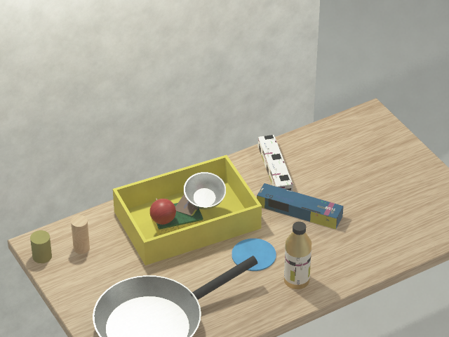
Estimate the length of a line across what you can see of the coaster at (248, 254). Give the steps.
Real size ≈ 10.4 cm
Endpoints: (231, 254), (276, 254)
Apparent size = 276 - 231 = 45 px
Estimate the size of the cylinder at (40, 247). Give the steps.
Real size ≈ 7.6 cm
Endpoints: (39, 230), (42, 262)
Apparent size = √((42 - 39)² + (262 - 230)²) = 32 px
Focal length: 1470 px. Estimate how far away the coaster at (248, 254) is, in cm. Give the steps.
Distance = focal length × real size / apparent size = 1470 × 10.4 / 45 = 339.7 cm
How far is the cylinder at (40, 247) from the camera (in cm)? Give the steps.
Distance = focal length × real size / apparent size = 1470 × 7.6 / 32 = 349.1 cm
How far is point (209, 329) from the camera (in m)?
3.296
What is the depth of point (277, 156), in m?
3.681
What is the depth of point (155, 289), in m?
3.361
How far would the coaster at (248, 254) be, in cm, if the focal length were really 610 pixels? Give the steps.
Distance = focal length × real size / apparent size = 610 × 10.4 / 45 = 141.0 cm
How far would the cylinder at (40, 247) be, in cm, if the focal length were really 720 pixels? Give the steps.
Distance = focal length × real size / apparent size = 720 × 7.6 / 32 = 171.0 cm
